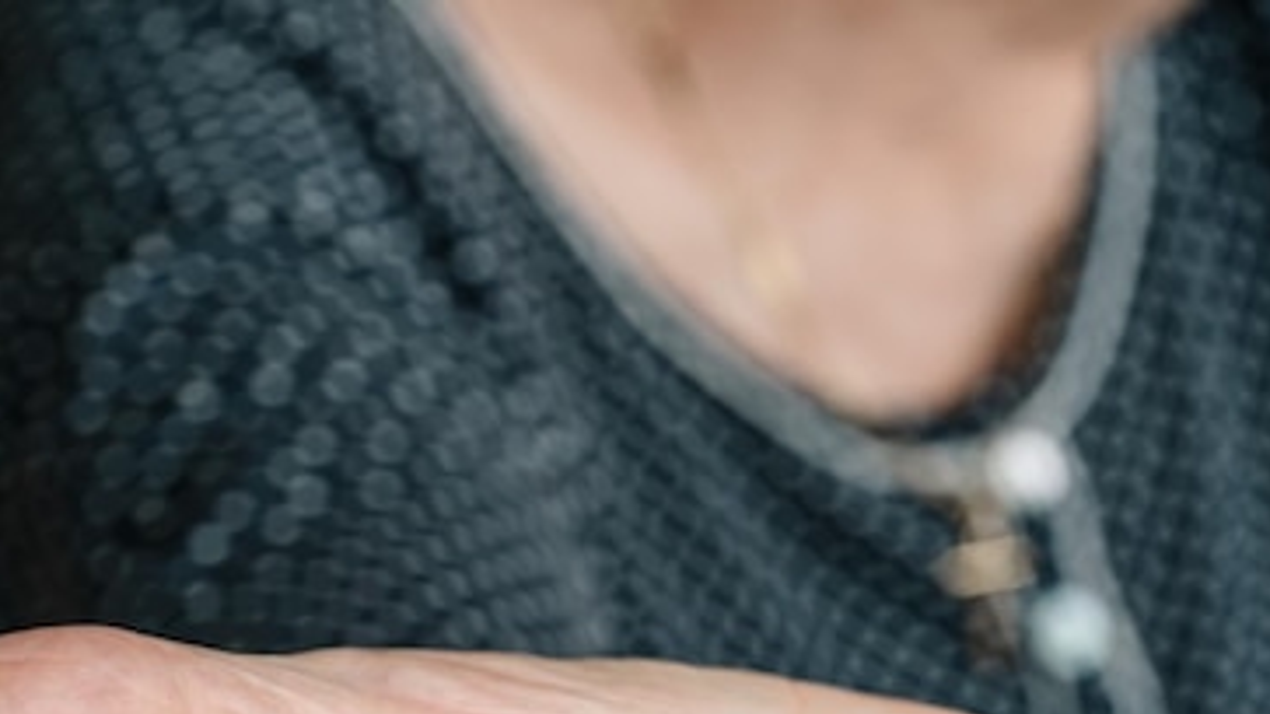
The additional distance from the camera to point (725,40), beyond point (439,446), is 11.0cm.
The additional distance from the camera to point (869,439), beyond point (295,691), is 21.3cm.
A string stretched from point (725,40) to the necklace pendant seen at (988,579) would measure 8.8cm.
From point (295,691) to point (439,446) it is 10.7cm.
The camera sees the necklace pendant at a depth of 61.7cm.
